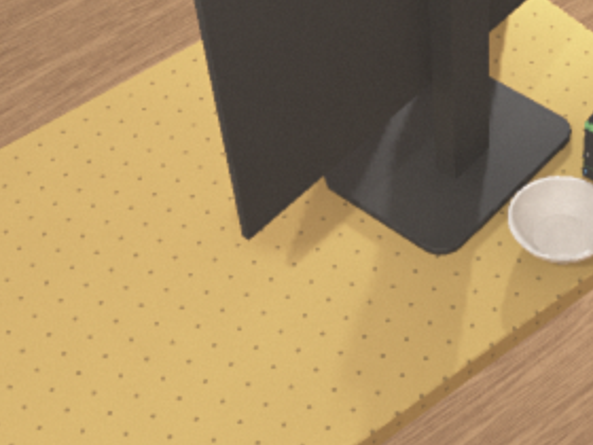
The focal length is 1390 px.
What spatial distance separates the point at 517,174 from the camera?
4.476 ft

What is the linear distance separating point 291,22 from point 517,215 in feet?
1.164

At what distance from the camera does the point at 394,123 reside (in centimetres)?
142.5

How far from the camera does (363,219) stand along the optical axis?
4.468 feet

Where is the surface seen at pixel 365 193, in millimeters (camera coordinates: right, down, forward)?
(68, -28, 1369)

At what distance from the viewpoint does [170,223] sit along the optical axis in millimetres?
1384

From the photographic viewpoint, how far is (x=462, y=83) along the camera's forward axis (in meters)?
1.281

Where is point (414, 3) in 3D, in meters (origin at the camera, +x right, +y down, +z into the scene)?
(0.102, -0.190, 1.198)

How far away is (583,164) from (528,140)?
67mm

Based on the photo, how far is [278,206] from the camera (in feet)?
3.940

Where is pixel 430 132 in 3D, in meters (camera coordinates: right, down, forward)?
(0.137, -0.092, 1.413)

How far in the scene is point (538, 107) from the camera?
1.420 meters

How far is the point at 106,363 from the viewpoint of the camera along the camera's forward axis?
1287 millimetres

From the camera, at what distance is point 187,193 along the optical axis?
4.615ft
